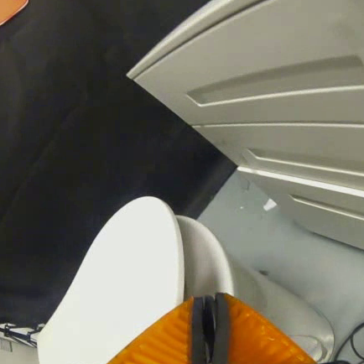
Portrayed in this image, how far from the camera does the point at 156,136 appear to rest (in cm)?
107.1

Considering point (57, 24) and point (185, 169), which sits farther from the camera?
point (185, 169)

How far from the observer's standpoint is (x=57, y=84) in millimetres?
841

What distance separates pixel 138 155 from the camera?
1.058 meters

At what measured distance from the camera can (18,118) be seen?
0.811 meters

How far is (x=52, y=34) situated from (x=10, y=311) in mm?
1334

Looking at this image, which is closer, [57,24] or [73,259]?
[57,24]

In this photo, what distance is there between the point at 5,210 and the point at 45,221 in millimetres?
169

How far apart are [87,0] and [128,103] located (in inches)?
20.52

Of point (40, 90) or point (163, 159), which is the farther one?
point (163, 159)

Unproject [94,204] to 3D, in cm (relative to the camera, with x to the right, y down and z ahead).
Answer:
(-34.2, 9.6, 102.8)

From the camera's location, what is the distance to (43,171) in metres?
0.902

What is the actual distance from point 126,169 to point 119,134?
160 millimetres

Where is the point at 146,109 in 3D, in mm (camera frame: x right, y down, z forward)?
(-140, -318, 1016)

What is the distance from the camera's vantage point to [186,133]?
3.691ft

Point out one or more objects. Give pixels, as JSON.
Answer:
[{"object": "grey floor", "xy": [318, 248]}, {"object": "grey metal cabinet", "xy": [334, 104]}, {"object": "white toilet lid", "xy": [117, 289]}]

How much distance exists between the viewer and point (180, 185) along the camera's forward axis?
1.187 meters

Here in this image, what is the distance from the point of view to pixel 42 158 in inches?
34.98
